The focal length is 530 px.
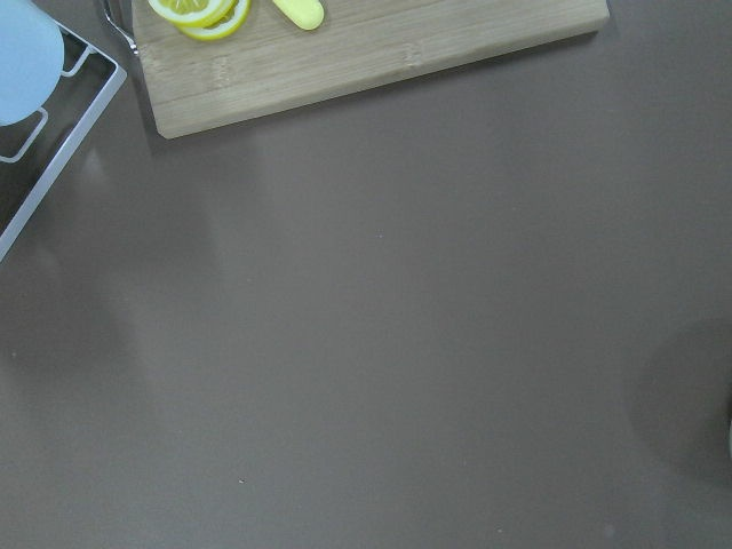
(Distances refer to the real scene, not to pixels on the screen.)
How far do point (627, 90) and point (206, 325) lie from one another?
13.71 inches

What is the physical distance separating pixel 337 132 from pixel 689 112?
257mm

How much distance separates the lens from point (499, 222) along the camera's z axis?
38.3 centimetres

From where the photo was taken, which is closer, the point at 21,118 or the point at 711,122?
the point at 21,118

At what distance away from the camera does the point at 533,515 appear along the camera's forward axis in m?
0.38

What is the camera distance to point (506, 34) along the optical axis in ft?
1.23

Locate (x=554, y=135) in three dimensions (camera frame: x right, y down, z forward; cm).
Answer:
(13.6, -10.3, 38.5)

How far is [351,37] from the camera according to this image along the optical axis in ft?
1.22

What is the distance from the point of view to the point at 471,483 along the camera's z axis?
0.38m

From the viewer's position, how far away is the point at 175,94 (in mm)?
367

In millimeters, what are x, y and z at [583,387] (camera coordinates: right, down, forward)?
(155, 78, 380)

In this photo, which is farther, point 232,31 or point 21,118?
point 232,31

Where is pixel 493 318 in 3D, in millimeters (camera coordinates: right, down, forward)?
(91, 29, 380)

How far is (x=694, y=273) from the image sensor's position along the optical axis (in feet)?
1.26

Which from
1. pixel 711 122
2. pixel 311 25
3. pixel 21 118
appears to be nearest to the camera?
pixel 21 118

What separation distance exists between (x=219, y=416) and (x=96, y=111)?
9.20 inches

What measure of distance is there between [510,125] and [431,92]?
0.06 metres

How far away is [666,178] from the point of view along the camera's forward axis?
0.39 m

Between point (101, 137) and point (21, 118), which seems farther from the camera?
point (101, 137)

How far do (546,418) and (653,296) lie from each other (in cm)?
11.7

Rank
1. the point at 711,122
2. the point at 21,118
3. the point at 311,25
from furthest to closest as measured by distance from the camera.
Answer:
the point at 711,122 → the point at 311,25 → the point at 21,118

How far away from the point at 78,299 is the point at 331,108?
0.741 feet

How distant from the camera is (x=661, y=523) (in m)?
0.38
